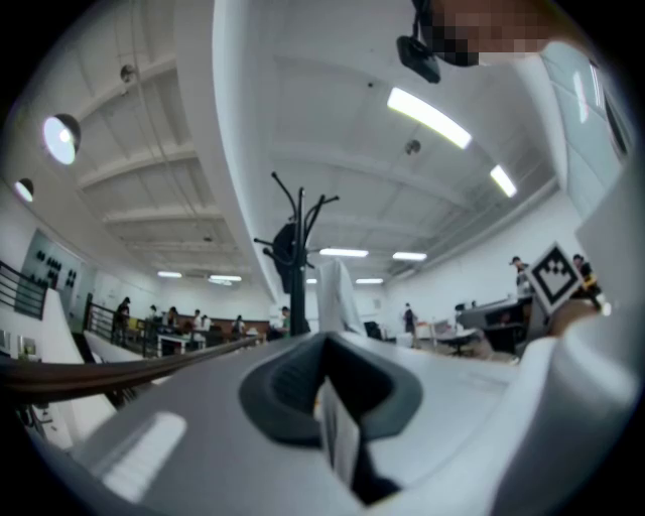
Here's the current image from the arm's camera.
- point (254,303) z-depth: 5.40 metres
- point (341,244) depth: 4.84 metres
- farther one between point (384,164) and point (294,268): point (384,164)
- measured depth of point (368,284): 6.56 metres
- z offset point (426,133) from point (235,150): 0.89 metres
